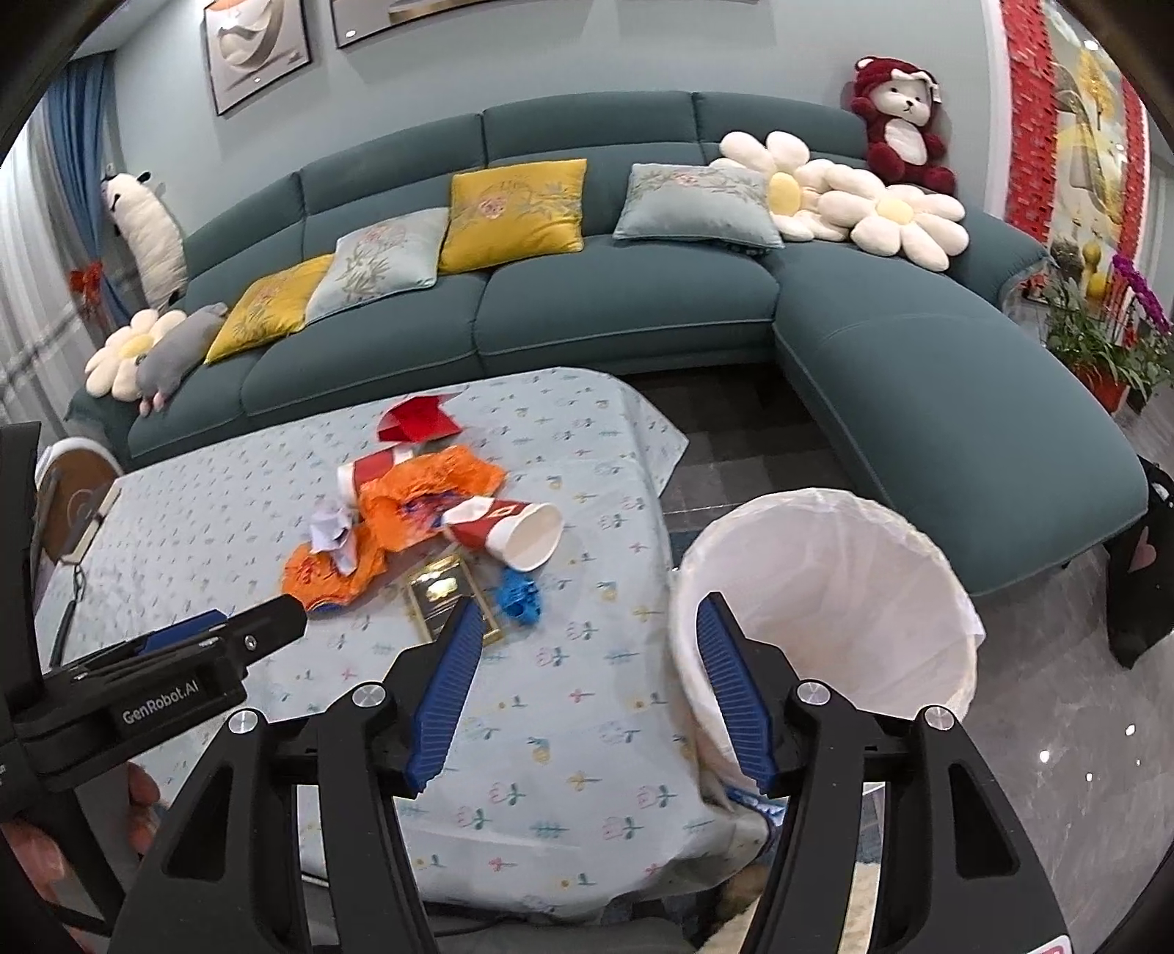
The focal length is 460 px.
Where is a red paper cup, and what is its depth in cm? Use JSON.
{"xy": [519, 531], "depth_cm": 34.1}
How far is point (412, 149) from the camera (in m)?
1.120
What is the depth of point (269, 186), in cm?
108.7
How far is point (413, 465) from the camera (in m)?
0.426
